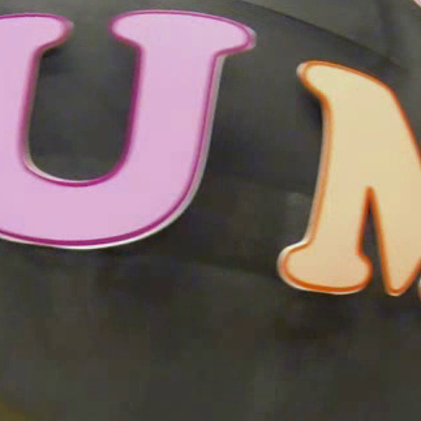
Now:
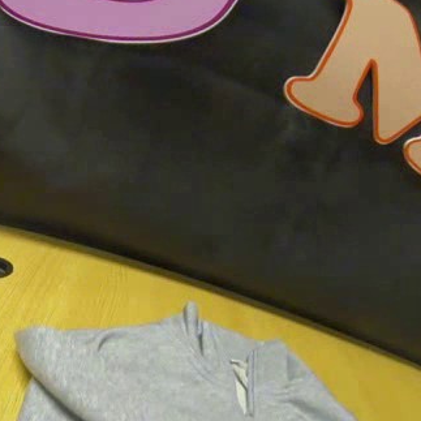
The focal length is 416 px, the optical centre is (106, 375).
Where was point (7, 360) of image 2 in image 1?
out of view
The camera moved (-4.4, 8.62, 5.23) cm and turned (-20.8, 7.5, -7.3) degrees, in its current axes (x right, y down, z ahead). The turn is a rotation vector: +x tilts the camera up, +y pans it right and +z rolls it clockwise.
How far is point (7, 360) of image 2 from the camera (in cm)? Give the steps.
Same point in image 1: out of view, so can't triangulate
Depth ≈ 36.1 cm
